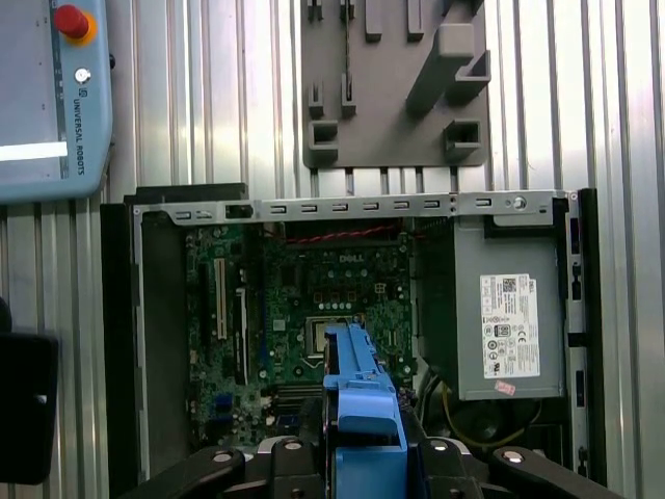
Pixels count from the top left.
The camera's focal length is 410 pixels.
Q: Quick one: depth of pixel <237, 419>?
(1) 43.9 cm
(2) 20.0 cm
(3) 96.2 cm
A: 1
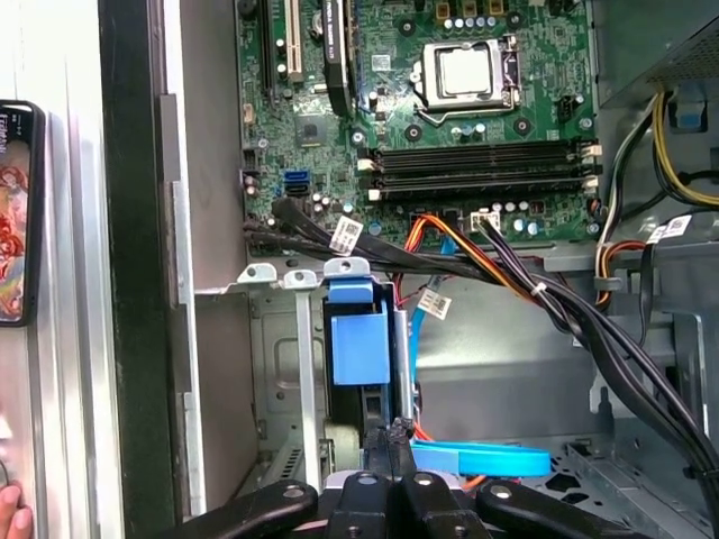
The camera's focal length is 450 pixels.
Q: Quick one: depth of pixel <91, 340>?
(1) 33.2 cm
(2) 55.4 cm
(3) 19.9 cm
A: 1
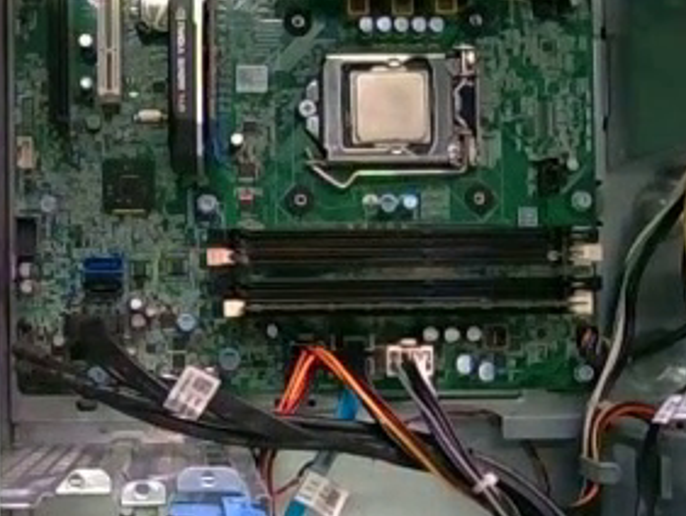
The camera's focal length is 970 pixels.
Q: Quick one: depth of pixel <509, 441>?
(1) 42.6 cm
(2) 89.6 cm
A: 1
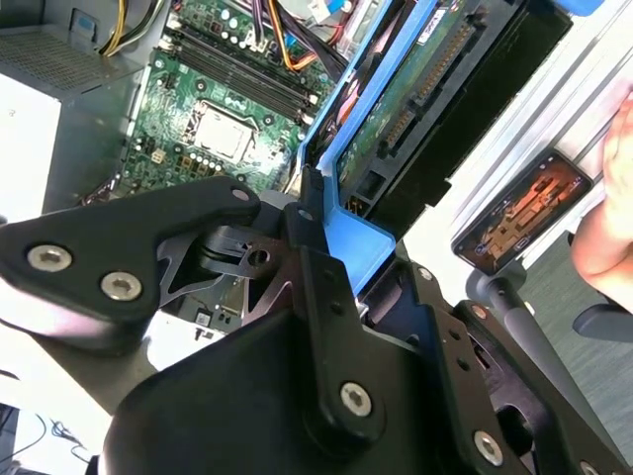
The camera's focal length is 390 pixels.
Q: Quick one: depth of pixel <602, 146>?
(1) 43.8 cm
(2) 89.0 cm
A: 1
